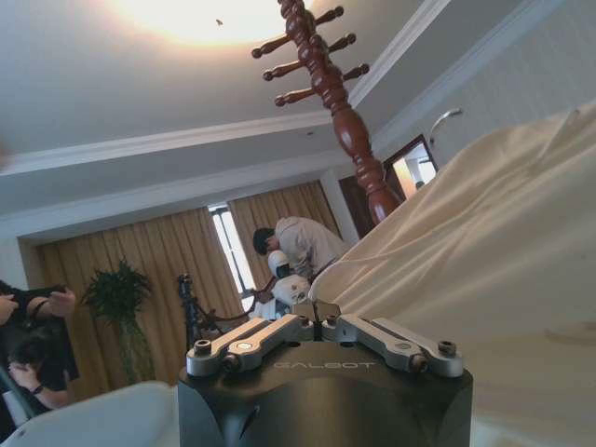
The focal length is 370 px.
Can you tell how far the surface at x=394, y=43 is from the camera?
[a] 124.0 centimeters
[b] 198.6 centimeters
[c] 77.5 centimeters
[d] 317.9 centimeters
d

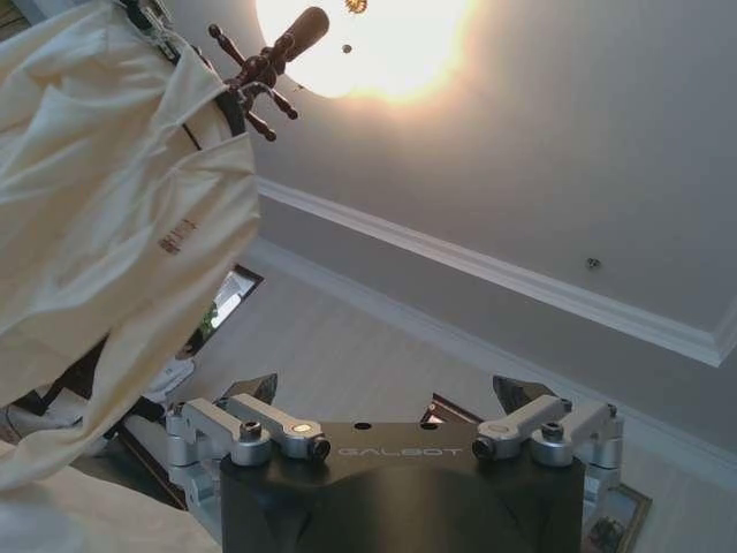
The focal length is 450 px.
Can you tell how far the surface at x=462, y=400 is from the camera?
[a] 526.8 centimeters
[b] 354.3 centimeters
b

